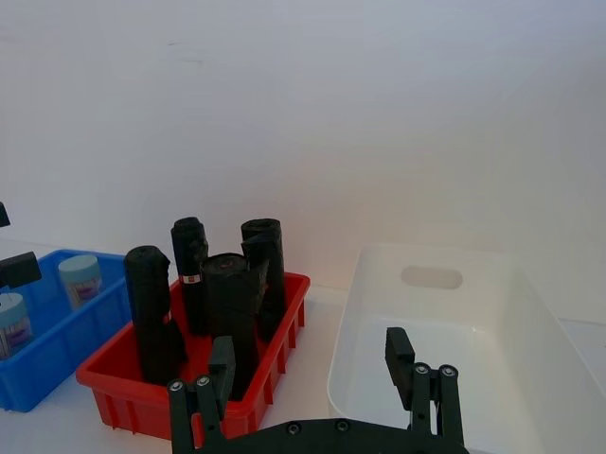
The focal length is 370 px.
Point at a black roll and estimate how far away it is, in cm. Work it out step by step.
Location: (161, 344)
Edges: (132, 319), (169, 312)
Apparent size = √((169 − 132)² + (319 − 312)²) = 38 px
Physical size ≈ 3.7 cm
Distance = focal length × physical size / apparent size = 370 × 3.7 / 38 = 36.0 cm
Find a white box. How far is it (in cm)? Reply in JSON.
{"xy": [468, 307], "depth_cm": 49.4}
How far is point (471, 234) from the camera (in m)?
0.527
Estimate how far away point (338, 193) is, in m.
0.558
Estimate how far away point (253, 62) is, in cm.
52.3
